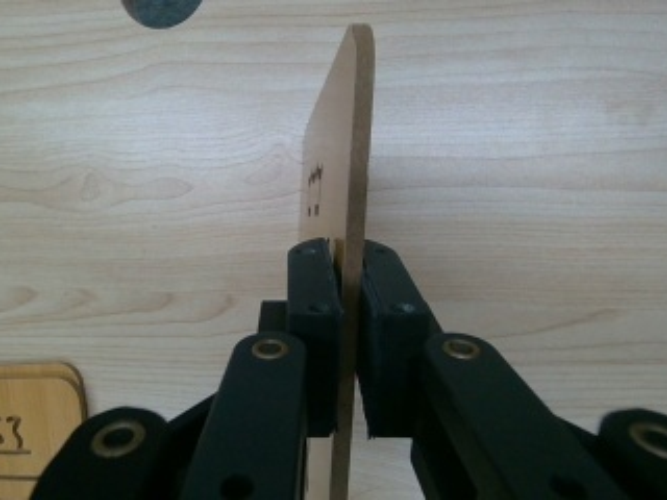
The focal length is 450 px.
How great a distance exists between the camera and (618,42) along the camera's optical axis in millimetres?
202

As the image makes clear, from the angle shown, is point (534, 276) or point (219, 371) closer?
point (534, 276)

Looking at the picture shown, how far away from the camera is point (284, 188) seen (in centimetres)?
22.3

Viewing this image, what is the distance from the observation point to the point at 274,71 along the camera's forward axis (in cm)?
21.9

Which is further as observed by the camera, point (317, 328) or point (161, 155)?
point (161, 155)

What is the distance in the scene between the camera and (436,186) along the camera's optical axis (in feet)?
0.71

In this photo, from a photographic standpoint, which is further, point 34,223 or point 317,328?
point 34,223

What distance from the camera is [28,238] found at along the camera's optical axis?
241 mm

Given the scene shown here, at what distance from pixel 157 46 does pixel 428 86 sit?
137 mm

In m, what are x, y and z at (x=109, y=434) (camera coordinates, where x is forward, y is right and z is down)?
(0.054, -0.028, 0.023)

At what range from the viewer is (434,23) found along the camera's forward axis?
0.687ft

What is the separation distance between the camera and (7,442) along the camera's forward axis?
244mm

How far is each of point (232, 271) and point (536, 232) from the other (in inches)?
5.76

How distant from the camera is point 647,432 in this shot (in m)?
0.06

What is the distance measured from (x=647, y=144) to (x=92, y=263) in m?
0.27

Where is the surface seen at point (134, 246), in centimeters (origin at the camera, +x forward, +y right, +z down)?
(23.4, -10.6, -0.2)

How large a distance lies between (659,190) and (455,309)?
0.330ft
